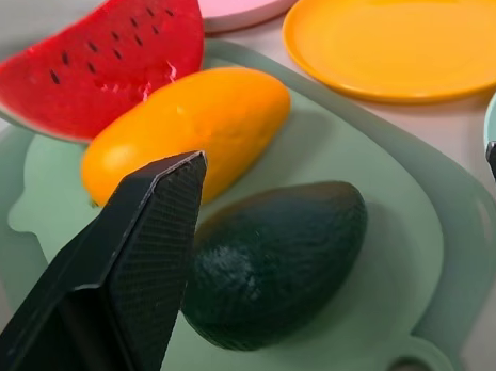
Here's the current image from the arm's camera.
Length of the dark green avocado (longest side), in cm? 8 cm.
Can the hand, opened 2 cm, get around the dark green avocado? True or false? False.
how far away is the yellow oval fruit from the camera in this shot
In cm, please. 20 cm.
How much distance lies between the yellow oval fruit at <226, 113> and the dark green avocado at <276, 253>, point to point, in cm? 8 cm.
